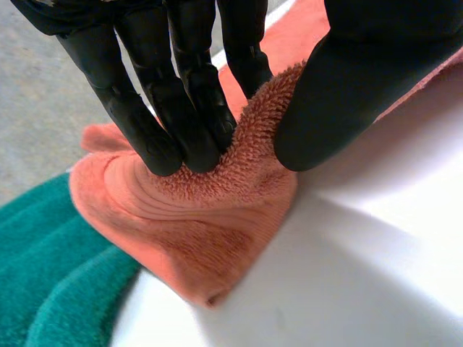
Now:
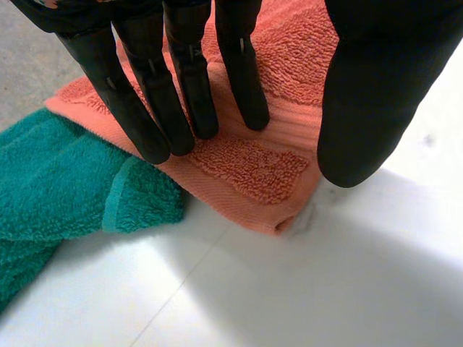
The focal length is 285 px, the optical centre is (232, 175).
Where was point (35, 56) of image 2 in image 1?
[72, 115]
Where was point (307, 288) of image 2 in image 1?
out of view
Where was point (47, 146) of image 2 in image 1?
[24, 235]
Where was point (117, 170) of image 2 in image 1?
[51, 294]
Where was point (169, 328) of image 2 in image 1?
out of view
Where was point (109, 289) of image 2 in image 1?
out of view
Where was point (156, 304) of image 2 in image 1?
out of view
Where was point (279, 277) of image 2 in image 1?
out of view
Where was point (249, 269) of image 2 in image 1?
out of view
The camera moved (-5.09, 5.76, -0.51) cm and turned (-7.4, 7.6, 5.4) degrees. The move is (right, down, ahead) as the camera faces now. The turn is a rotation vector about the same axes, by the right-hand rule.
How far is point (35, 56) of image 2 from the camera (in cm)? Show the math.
Same point in image 1: (72, 115)
Lens distortion: small
Corrected for the turn = (72, 115) rotated by (7.4, -7.6, -5.4) degrees = (3, 87)
Disparity in x = 3 - 35 = -32 px
Pixels from centre = 3 - 232 = -229 px
Depth = (focal length * move right - pixels from centre * move ahead) / disparity = (285 * (-5.09) - (-229) * (-0.51)) / (-32) = (-1450.65 - 116.79) / (-32) = -1567.44 / (-32) = 49.0 cm
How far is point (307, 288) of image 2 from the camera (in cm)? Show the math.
Same point in image 1: out of view, so can't triangulate
Estimated depth: about 10.0 cm
